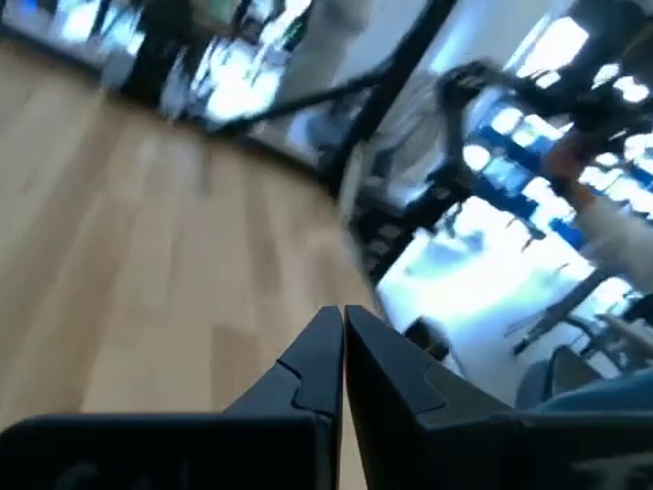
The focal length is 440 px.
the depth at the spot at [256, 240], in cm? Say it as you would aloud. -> fifty-six centimetres
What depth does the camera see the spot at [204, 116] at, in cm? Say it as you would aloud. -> seventy-five centimetres
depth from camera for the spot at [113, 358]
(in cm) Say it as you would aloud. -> thirty-one centimetres
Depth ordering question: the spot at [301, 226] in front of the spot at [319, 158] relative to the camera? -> yes
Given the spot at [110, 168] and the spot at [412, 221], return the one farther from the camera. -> the spot at [412, 221]
